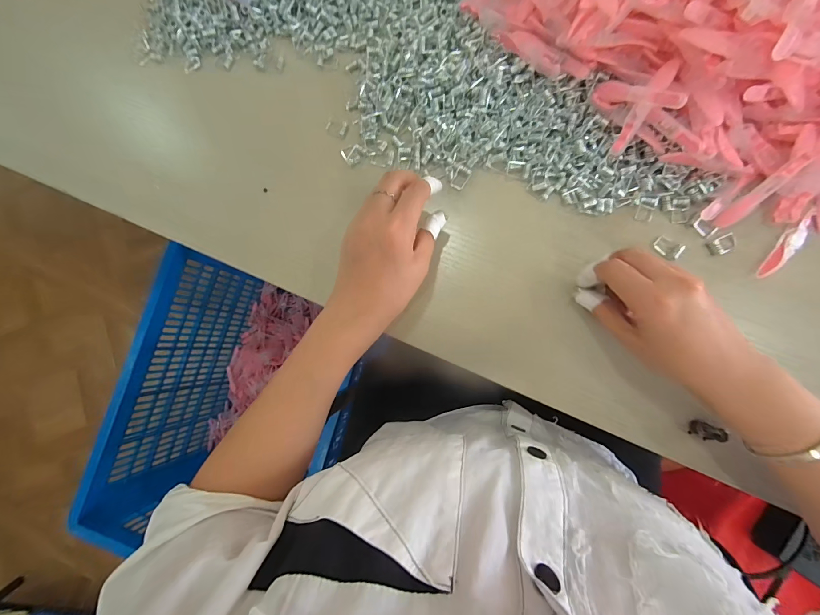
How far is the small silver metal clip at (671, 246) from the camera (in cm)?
31.7
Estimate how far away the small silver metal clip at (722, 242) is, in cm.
31.4
